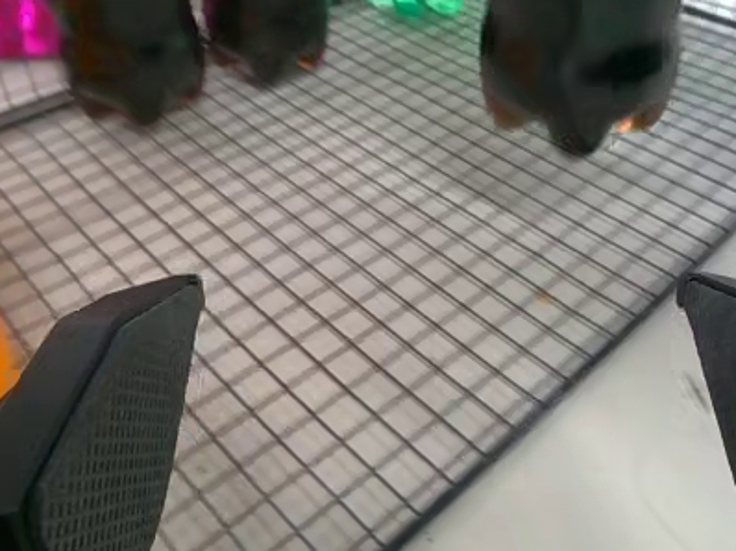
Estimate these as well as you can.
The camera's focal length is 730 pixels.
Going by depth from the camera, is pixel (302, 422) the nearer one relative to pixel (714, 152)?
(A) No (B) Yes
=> (B)
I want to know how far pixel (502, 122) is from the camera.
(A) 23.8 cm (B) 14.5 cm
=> (A)
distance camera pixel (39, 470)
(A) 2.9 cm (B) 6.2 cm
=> (B)
